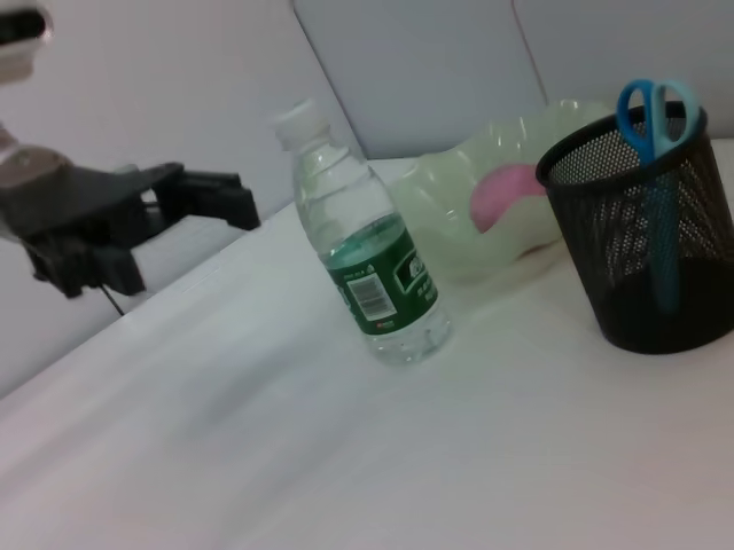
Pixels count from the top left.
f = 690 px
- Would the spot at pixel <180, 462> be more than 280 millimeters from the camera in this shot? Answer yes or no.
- yes
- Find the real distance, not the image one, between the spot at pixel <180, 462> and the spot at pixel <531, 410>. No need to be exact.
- Around 257 millimeters.
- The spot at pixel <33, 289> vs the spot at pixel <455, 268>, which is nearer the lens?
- The spot at pixel <455, 268>, I think.
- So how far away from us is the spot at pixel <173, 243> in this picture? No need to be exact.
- The depth is 912 millimeters.
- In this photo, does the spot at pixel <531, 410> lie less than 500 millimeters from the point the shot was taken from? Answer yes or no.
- yes
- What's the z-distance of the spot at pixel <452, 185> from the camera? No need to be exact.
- Roughly 638 millimeters.
